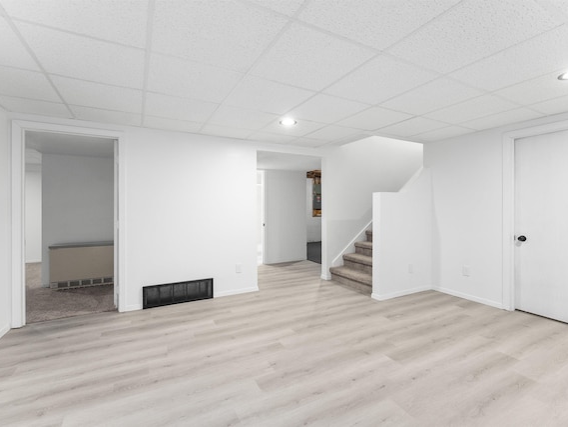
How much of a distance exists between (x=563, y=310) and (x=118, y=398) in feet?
14.2

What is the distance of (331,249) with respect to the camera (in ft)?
17.0

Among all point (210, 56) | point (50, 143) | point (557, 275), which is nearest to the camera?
point (210, 56)

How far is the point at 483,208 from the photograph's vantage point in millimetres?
3823

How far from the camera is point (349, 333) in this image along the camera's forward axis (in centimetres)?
297

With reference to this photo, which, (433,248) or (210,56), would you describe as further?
(433,248)

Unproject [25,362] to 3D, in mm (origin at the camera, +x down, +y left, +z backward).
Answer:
(1226, 2127, -2496)

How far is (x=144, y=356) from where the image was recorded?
258cm

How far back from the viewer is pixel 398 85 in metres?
2.40

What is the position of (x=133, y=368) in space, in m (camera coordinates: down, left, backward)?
(1.23, 1.20, -2.39)

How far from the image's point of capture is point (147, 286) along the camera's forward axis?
3783 millimetres

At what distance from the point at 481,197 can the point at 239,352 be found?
3551 mm

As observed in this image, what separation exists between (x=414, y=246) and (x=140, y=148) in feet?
13.3

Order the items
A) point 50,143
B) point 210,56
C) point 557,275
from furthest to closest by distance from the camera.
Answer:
1. point 50,143
2. point 557,275
3. point 210,56

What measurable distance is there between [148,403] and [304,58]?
2499 mm

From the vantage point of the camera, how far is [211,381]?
7.18 feet

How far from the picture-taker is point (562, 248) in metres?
3.17

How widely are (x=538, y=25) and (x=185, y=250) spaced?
397 centimetres

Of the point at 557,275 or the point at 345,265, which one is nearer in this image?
the point at 557,275

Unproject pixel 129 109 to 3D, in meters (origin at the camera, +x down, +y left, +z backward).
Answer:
(-1.05, 1.56, -3.03)

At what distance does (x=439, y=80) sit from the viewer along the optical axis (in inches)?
90.5

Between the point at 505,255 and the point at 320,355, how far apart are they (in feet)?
9.00

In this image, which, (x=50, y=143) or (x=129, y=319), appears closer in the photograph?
(x=129, y=319)
